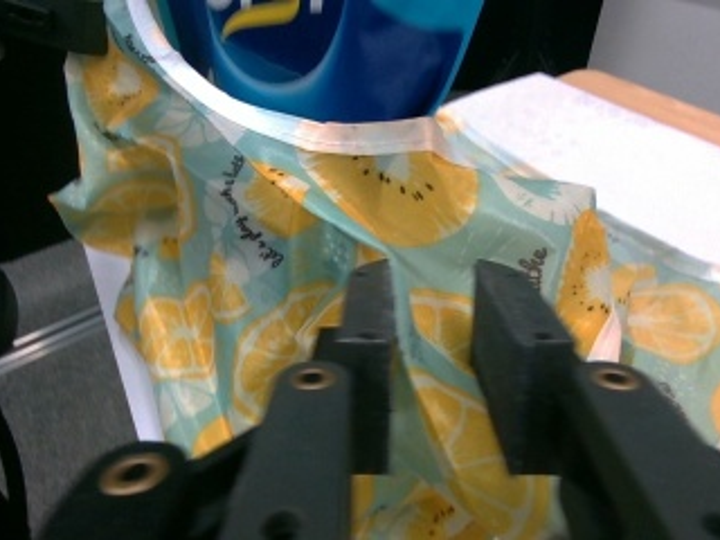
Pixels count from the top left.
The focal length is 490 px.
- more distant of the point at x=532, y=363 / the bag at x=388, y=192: bag at x=388, y=192
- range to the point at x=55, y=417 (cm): 108.1
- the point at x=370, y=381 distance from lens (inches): 3.0
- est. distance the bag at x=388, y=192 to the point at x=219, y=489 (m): 0.087
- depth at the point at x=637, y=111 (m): 0.479
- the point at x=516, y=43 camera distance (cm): 138.2
